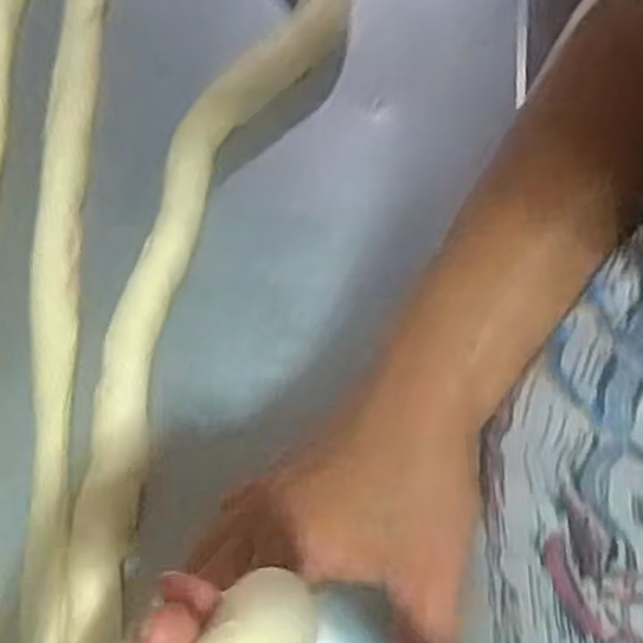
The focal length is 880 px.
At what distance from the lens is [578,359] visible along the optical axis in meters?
0.34

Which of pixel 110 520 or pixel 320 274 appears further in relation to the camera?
pixel 320 274

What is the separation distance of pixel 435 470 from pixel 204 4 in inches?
17.97

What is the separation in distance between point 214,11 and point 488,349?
1.384 feet

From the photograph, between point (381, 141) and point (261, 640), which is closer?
point (261, 640)

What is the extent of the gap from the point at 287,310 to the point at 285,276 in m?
0.02

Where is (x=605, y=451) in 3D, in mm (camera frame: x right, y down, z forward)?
(91, 43, 294)

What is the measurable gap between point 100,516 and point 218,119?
0.27 metres

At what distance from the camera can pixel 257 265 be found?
58.1 centimetres

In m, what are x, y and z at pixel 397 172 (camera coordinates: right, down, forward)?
(0.049, -0.101, 0.618)

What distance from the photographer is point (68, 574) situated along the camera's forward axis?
477mm

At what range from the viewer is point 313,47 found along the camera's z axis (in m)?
0.60

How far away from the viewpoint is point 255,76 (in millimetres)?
598

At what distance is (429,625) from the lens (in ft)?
1.08

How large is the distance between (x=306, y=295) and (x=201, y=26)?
0.23 metres

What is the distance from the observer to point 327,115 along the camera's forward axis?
2.016 ft

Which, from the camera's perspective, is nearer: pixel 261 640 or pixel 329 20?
pixel 261 640

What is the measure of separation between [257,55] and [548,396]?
0.36 metres

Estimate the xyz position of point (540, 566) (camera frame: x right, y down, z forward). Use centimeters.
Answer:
(7.6, 8.6, 31.3)

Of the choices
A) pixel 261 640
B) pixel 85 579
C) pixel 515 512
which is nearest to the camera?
pixel 261 640

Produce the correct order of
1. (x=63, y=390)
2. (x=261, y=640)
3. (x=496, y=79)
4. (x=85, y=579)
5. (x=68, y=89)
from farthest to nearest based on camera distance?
(x=496, y=79) > (x=68, y=89) > (x=63, y=390) > (x=85, y=579) > (x=261, y=640)

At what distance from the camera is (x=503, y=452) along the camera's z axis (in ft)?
1.14

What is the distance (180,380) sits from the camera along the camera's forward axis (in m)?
0.55
